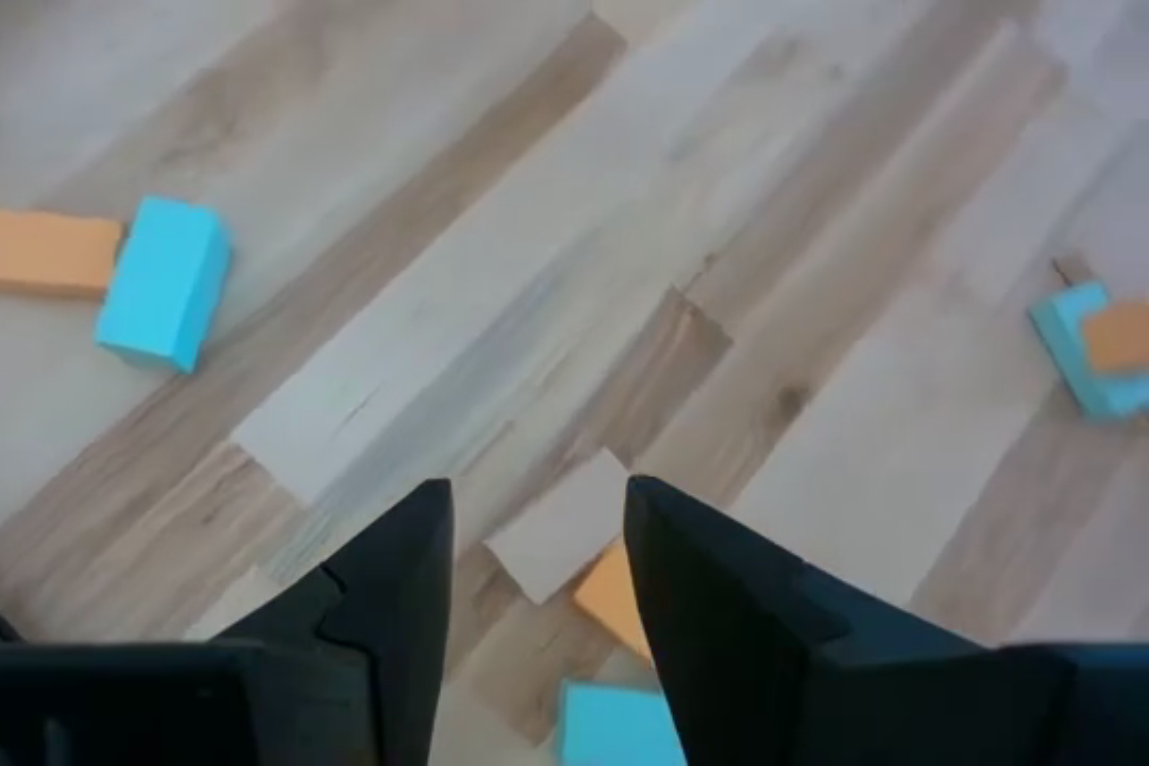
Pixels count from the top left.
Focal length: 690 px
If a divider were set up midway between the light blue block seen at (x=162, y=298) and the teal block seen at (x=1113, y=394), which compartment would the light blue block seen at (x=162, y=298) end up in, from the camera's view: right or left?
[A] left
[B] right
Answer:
A
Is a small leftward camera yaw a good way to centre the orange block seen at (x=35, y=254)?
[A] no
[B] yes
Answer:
B
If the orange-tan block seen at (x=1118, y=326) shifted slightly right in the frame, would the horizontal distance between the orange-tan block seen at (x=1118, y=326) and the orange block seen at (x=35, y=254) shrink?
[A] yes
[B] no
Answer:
B
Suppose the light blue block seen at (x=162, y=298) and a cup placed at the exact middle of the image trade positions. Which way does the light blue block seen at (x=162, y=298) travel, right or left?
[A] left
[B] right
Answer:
B
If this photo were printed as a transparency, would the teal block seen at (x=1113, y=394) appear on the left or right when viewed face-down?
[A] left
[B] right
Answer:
A
